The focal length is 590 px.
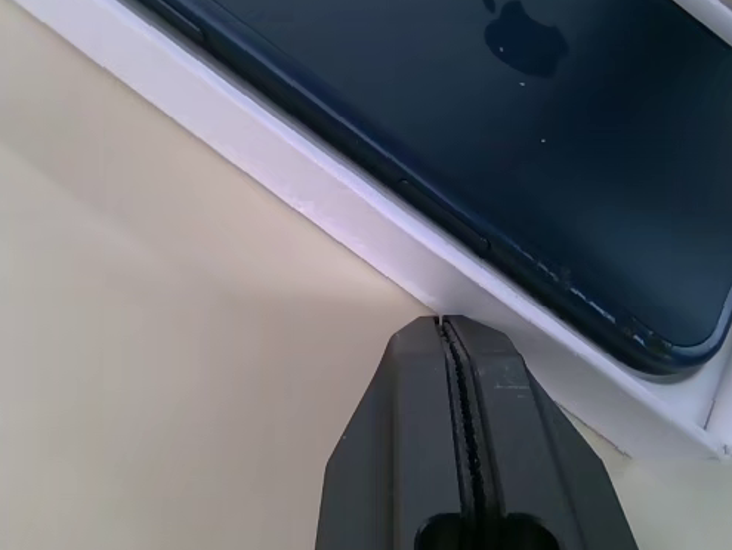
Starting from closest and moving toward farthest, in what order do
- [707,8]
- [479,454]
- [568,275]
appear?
1. [479,454]
2. [568,275]
3. [707,8]

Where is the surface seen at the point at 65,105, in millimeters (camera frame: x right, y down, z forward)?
(-54, -30, 106)

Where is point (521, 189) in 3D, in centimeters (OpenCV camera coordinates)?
(2.5, -1.4, 9.3)

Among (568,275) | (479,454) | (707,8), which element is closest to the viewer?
(479,454)

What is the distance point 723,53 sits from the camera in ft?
0.417

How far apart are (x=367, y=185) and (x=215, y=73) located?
30 mm

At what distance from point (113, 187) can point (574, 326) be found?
81 mm

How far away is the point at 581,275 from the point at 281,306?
0.165ft

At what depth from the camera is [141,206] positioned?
0.103 meters

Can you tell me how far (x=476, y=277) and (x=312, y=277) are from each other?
3.1 cm

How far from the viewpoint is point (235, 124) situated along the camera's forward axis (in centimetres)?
9.5

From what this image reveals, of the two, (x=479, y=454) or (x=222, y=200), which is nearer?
(x=479, y=454)

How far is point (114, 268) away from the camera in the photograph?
0.322 feet

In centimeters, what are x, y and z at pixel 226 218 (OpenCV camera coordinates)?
(-2.5, -1.0, 10.5)

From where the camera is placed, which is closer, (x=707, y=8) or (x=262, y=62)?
(x=262, y=62)

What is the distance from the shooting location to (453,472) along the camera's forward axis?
0.060 meters

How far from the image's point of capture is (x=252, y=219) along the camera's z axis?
0.105 meters

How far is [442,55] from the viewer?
0.327 feet

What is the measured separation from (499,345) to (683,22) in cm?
9.7

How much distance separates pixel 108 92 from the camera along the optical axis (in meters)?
0.107

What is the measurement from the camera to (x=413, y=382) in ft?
0.234

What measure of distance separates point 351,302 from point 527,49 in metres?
0.057

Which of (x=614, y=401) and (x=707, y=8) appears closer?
(x=614, y=401)
